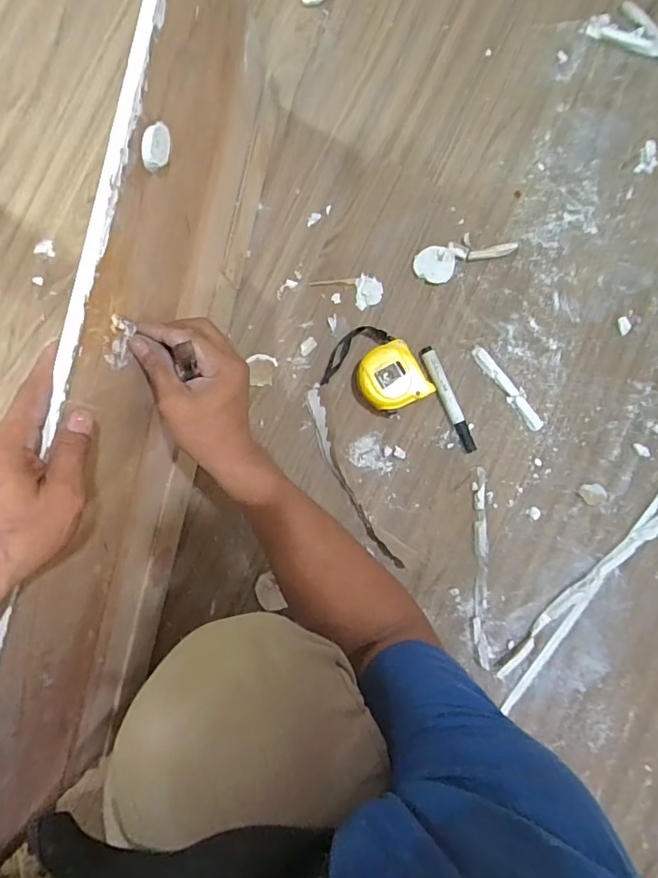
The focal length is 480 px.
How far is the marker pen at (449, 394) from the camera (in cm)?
59.8
